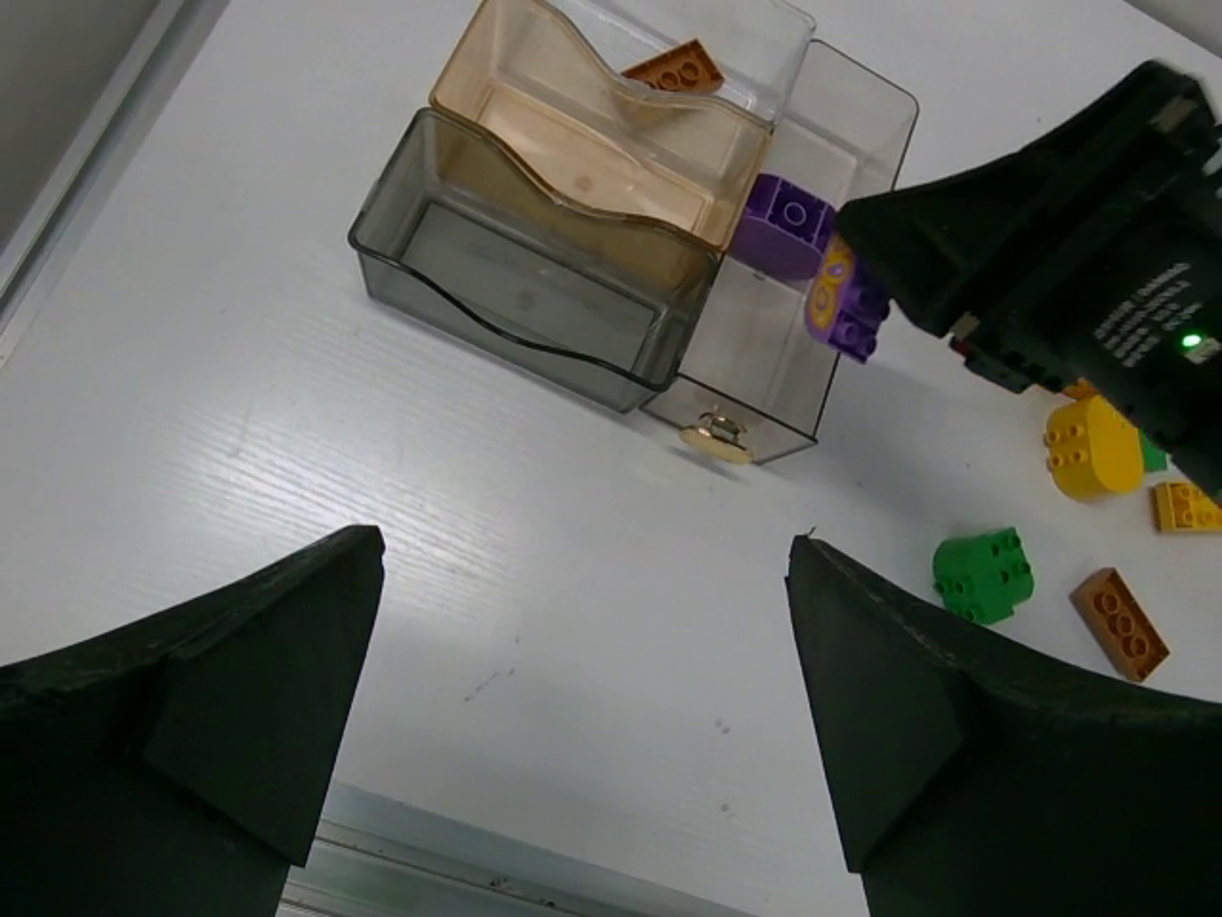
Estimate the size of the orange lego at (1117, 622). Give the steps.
True size ≈ 7.1 cm
Edge pixels: (1089, 579), (1151, 672)
Size in the image = sqrt((1151 - 1089)^2 + (672 - 579)^2) = 112 px
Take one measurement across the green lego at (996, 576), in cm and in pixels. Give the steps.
True size ≈ 5.5 cm
Edge pixels: (936, 588), (1032, 570)
Size in the image = sqrt((1032 - 936)^2 + (588 - 570)^2) = 98 px
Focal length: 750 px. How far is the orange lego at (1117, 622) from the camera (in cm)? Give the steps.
Distance = focal length * true size / size in the image = 750 * 7.1 / 112 = 47.5 cm
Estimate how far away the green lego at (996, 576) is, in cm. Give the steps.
Distance = focal length * true size / size in the image = 750 * 5.5 / 98 = 42.1 cm
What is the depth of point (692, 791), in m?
0.386
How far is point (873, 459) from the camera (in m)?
0.446
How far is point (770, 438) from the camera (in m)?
0.382
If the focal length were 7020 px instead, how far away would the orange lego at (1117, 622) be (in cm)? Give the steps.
Distance = focal length * true size / size in the image = 7020 * 7.1 / 112 = 445.0 cm
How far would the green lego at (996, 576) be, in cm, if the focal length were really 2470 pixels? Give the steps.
Distance = focal length * true size / size in the image = 2470 * 5.5 / 98 = 138.6 cm
